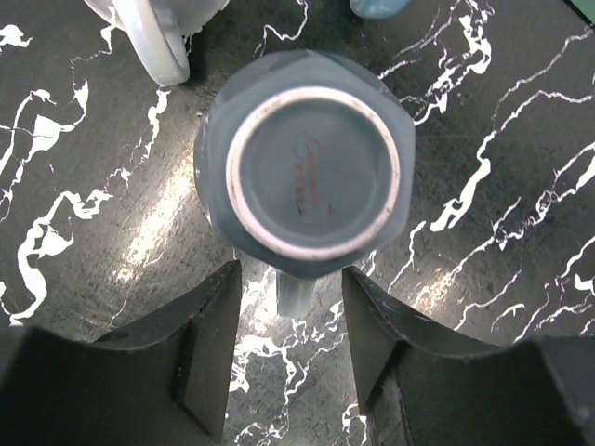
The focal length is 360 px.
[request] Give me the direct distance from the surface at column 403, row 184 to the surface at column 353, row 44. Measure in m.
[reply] 0.127
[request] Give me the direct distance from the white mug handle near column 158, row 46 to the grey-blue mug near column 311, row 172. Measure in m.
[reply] 0.094
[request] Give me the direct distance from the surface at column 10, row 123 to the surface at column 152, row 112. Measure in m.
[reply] 0.074
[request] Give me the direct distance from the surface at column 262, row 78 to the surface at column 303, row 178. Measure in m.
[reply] 0.028
